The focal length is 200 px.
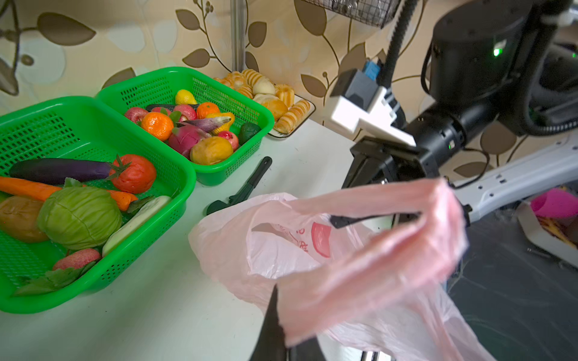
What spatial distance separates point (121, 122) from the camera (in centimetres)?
40.6

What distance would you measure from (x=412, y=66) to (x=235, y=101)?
496 millimetres

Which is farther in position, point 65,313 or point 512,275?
point 512,275

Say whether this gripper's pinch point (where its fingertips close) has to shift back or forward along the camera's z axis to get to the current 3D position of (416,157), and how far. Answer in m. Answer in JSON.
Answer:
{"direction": "forward", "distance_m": 0.088}

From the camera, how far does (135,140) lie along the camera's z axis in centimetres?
41.0

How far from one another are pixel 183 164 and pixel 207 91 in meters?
0.322

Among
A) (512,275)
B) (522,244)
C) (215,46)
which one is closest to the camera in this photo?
(512,275)

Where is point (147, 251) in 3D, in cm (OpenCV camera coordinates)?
(-25.7, 12.1, 36.5)

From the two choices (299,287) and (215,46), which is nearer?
(299,287)

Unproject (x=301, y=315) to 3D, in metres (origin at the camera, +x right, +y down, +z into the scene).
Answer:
(0.004, 0.045, 0.072)

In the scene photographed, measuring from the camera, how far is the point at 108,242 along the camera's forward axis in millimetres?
315

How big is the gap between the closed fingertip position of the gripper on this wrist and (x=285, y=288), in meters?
0.011

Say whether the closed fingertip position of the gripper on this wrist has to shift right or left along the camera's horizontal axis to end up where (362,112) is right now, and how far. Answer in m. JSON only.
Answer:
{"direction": "right", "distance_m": 0.067}

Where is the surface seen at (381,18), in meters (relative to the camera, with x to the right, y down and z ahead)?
(0.190, -0.311, 0.413)

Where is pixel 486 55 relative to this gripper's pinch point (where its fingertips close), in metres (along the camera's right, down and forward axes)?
(0.154, -0.142, 0.062)

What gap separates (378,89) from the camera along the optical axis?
181mm

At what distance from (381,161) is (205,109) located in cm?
51.0

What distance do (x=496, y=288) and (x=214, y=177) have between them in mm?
658

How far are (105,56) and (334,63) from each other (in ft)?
1.987

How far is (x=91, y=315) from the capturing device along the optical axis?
0.301 m

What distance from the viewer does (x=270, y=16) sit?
2.205ft

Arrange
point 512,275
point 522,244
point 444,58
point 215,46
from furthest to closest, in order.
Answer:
point 215,46 > point 522,244 > point 512,275 > point 444,58

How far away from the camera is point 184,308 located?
0.325 metres

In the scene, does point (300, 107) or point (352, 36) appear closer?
point (352, 36)

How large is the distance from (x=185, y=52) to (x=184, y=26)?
0.065 meters

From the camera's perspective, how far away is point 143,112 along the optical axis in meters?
0.506

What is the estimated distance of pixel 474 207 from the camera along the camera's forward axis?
34.4 cm
